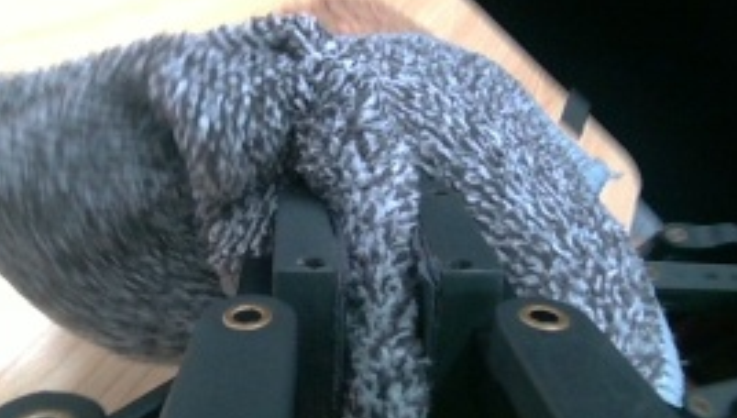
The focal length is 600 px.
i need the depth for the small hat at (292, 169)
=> It's 4.1 inches away.
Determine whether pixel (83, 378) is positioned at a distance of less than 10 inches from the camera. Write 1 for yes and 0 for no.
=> 1
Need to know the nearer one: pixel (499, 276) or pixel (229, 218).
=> Pixel (499, 276) is in front.
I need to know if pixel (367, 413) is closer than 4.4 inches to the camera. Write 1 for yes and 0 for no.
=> 1
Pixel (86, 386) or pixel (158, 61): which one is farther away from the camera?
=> Pixel (86, 386) lies farther out.
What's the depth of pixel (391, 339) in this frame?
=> Looks like 3.5 inches.
